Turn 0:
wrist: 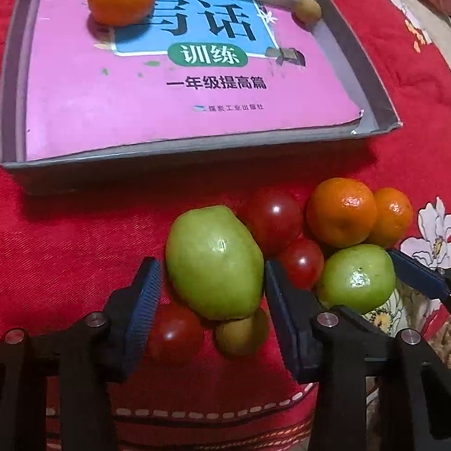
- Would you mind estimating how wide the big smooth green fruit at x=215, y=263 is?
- Close to 0.04 m.
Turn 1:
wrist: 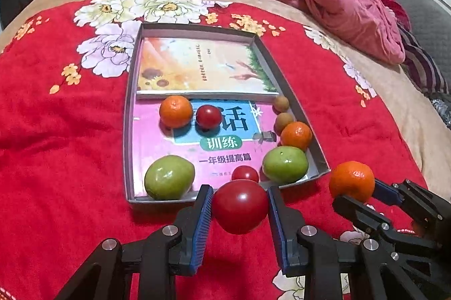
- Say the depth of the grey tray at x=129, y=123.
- Around 0.21 m.
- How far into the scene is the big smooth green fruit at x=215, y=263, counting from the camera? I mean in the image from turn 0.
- About 0.10 m.
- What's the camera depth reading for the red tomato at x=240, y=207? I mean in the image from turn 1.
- Roughly 0.10 m from the viewpoint.
